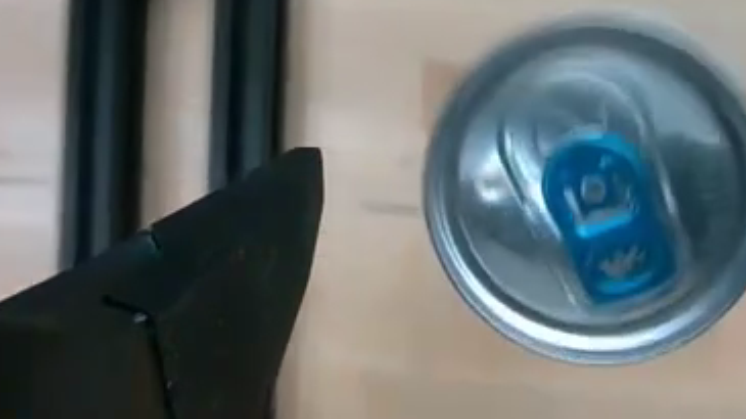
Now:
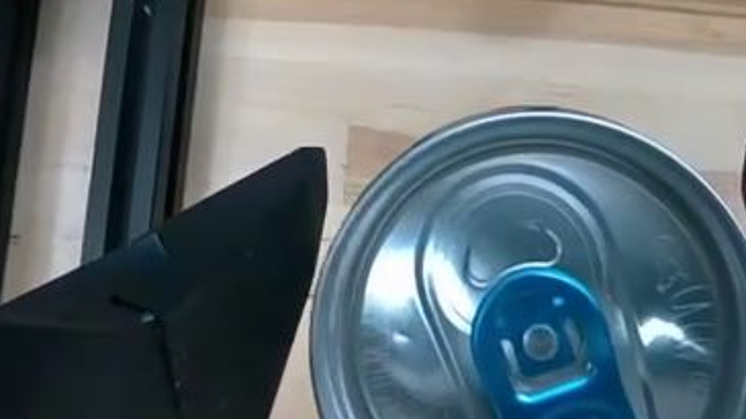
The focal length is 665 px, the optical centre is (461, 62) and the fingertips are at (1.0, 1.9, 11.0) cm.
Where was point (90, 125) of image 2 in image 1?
[205, 73]
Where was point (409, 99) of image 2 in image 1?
[475, 30]
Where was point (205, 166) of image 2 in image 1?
[303, 101]
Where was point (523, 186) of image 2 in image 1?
[577, 79]
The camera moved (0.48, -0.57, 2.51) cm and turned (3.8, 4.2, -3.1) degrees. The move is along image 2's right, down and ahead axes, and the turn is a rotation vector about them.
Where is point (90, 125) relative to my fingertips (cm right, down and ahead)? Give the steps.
Same point in image 1: (205, 73)
Lens distortion: small
Without the rotation = (205, 73) rotated by (-3.8, -4.2, 3.1) degrees = (145, 103)
Shift in x = 145 − 90 = 55 px
Pixels from centre = 145 − 461 = -316 px
Depth = (focal length × move right − pixels from centre × move ahead) ÷ shift = (665 × 0.48 − (-316) × 2.51) ÷ 55 = (319.2 − (-793.16)) ÷ 55 = 1112.36 ÷ 55 = 20.2 cm
Right of the camera = (x − centre x) × depth ÷ focal length = (90 − 461) × 20.2 ÷ 665 = -11.3 cm
Down from the camera = (y − centre y) × depth ÷ focal length = (125 − 62) × 20.2 ÷ 665 = 1.9 cm
From the fingertips = (right, down, depth) − fingertips = (-11.3, 1.9, 20.2) − (1.0, 1.9, 11.0) = (-12.3, 0.0, 9.2) cm
Between the fingers? no
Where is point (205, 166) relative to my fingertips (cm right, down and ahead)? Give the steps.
Same point in image 1: (303, 101)
Lens distortion: small
Without the rotation = (303, 101) rotated by (-3.8, -4.2, 3.1) degrees = (246, 137)
Shift in x = 246 − 205 = 41 px
Pixels from centre = 246 − 461 = -215 px
Depth = (focal length × move right − pixels from centre × move ahead) ÷ shift = (665 × 0.48 − (-215) × 2.51) ÷ 41 = (319.2 − (-539.65)) ÷ 41 = 858.85 ÷ 41 = 20.9 cm
Right of the camera = (x − centre x) × depth ÷ focal length = (205 − 461) × 20.9 ÷ 665 = -8.0 cm
Down from the camera = (y − centre y) × depth ÷ focal length = (166 − 62) × 20.9 ÷ 665 = 3.3 cm
From the fingertips = (right, down, depth) − fingertips = (-8.0, 3.3, 20.9) − (1.0, 1.9, 11.0) = (-9.0, 1.4, 9.9) cm
Between the fingers? no
